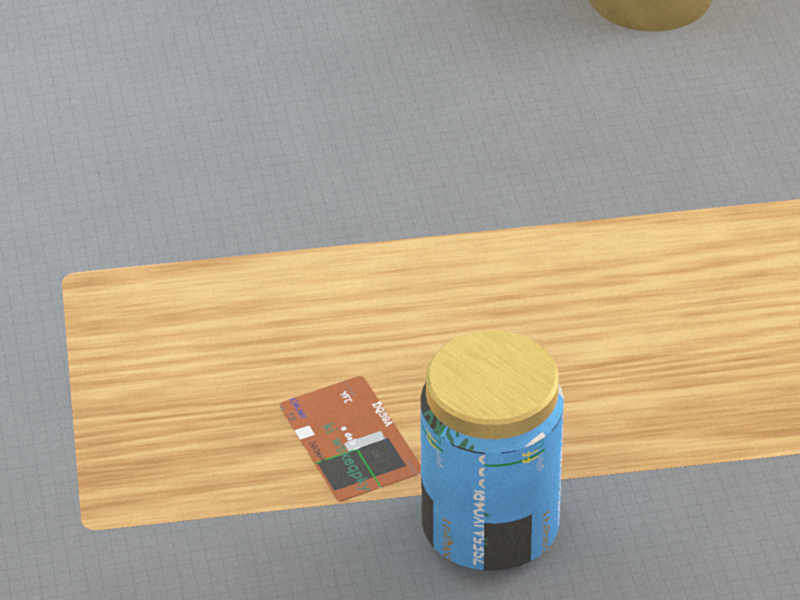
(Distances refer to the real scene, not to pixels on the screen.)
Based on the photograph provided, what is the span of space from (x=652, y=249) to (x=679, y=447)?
167mm

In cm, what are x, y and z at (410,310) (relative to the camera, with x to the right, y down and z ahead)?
(0.6, 0.6, 183.2)

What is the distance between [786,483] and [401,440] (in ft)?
0.722

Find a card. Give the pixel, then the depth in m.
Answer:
[351, 438], 1.755 m

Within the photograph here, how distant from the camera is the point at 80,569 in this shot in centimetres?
168.7

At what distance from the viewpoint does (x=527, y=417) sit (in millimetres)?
1603

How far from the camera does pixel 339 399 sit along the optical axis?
5.832 feet

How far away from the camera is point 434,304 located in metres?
1.835

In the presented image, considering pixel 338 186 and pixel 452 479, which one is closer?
pixel 452 479

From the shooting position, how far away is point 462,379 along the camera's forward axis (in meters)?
1.621

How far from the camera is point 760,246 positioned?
6.132 ft

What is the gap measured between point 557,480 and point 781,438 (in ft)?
0.534

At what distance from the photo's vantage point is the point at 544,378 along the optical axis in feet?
5.317

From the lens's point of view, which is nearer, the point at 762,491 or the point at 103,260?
the point at 762,491

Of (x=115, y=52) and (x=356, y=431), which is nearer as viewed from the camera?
(x=356, y=431)

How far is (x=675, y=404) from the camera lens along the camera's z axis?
177.3 centimetres

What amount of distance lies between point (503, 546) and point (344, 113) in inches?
15.98

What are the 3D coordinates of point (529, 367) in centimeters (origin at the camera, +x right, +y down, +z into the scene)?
(6.9, 3.6, 162.7)
